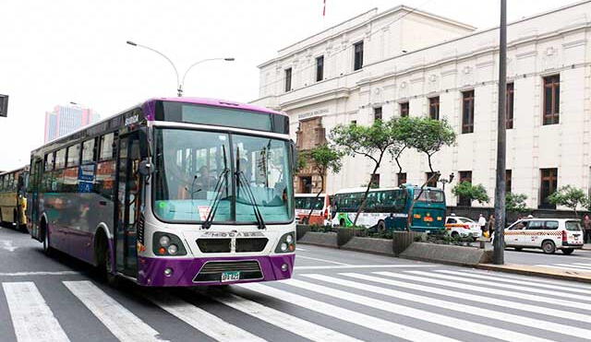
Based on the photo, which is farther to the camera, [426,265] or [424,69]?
[424,69]

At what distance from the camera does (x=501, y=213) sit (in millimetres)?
16891

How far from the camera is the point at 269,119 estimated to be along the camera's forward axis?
952 centimetres

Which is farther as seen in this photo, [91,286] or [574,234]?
[574,234]

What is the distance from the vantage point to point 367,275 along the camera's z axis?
14.0m

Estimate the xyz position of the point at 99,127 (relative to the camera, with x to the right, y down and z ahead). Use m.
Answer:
(-3.77, -0.83, 11.24)

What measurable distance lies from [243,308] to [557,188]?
28.6 meters

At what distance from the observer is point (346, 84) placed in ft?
168

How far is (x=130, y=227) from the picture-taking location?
29.5 feet

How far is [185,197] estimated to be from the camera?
839 cm

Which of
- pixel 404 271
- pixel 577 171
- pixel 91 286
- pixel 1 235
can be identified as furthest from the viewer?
pixel 577 171

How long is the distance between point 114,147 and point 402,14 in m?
40.3

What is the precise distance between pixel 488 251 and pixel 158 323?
40.6ft

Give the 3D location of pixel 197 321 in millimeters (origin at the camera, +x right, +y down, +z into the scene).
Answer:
(-1289, 1973, 7676)

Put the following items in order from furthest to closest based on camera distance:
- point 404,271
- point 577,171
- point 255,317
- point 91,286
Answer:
1. point 577,171
2. point 404,271
3. point 91,286
4. point 255,317

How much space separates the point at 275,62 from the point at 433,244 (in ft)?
158

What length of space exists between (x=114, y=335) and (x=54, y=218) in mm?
8410

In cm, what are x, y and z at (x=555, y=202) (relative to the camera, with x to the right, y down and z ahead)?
(1362, 165, 3069)

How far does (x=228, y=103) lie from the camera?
30.4 ft

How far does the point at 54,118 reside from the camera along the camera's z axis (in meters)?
56.7

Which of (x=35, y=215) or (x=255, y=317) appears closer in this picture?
(x=255, y=317)

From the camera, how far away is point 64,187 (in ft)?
44.0

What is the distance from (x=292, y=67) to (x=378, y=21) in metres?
14.4
